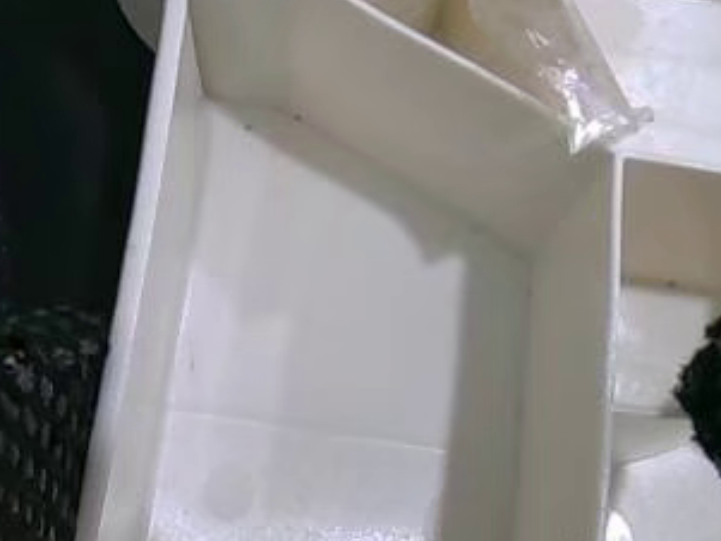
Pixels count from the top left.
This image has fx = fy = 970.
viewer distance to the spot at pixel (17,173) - 163 millimetres.
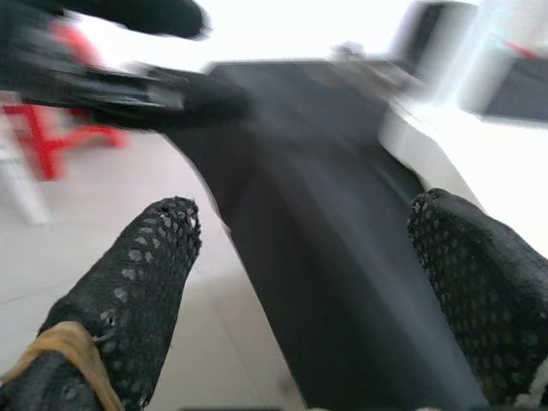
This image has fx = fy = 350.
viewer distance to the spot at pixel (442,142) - 289 millimetres.
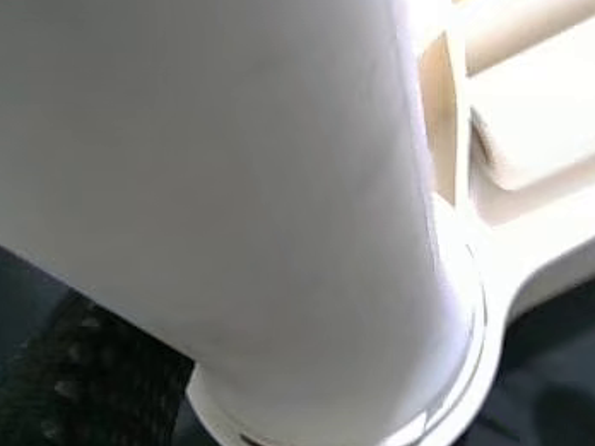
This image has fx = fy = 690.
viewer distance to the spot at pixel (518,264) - 111 millimetres.
